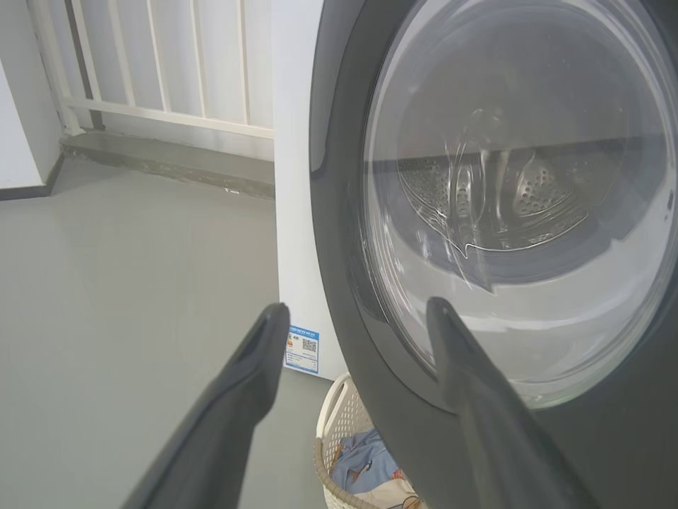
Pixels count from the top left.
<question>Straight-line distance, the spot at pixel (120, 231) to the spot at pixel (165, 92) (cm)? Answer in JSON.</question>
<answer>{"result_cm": 53.8}</answer>
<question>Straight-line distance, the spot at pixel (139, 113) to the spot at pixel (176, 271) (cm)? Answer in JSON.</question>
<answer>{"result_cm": 74.8}</answer>
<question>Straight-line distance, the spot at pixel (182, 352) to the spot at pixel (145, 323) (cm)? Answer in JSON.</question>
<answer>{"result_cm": 12.7}</answer>
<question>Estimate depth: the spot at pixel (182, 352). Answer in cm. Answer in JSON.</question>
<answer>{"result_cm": 70.4}</answer>
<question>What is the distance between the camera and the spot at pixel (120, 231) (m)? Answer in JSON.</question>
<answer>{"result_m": 1.060}</answer>
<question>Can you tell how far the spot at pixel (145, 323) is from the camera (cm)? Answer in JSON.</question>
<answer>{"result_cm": 76.2}</answer>
